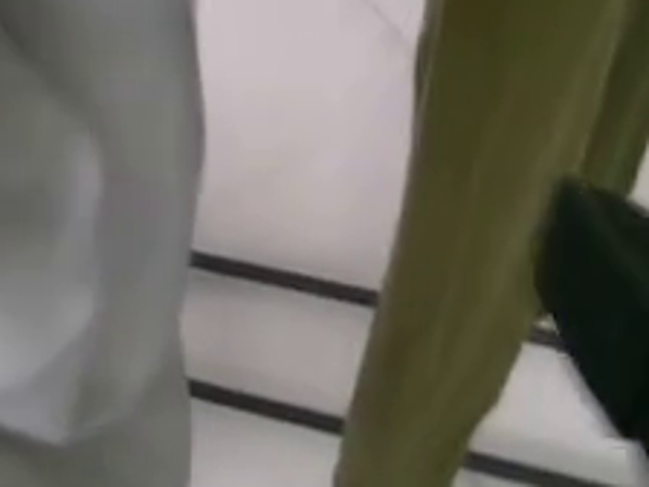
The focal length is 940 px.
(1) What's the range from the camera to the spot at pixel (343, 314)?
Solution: around 103.8cm
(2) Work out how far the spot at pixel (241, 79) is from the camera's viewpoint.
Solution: around 117.9cm
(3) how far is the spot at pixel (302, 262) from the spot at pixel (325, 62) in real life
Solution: around 27.9cm
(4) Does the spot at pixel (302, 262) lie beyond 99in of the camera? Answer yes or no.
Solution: no
